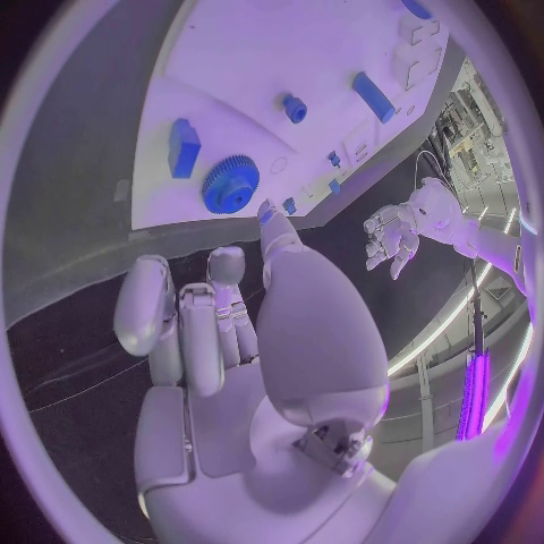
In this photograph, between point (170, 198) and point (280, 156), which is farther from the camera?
point (280, 156)

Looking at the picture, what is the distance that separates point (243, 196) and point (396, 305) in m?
1.278

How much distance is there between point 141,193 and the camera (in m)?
0.090

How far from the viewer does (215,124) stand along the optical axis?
0.083m

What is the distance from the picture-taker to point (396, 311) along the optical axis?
90.5 centimetres

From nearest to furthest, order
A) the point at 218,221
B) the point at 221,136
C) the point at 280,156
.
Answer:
the point at 221,136 < the point at 280,156 < the point at 218,221

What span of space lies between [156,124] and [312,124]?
4.85 inches

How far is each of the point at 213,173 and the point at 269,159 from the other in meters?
0.062

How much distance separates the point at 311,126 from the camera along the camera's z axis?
0.113 metres

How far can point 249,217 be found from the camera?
0.248 meters

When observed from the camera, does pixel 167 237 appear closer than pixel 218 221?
Yes

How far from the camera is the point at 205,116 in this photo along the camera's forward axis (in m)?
0.073

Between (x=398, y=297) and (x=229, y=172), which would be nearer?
(x=229, y=172)

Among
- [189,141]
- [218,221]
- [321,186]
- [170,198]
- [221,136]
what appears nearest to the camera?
[189,141]

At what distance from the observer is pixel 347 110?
0.392ft

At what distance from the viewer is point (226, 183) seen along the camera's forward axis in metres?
0.125

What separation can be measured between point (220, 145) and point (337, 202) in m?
0.487

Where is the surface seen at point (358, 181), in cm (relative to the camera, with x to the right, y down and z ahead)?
(28.4, -22.2, 39.5)

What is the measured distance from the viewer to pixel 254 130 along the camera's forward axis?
10.4 cm

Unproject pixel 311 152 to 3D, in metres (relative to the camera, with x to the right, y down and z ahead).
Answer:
(0.056, -0.122, 0.169)

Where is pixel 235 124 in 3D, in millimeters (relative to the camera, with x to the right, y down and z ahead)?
(-23, -85, 90)

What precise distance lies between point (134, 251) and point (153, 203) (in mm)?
73

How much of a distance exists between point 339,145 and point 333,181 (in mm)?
106
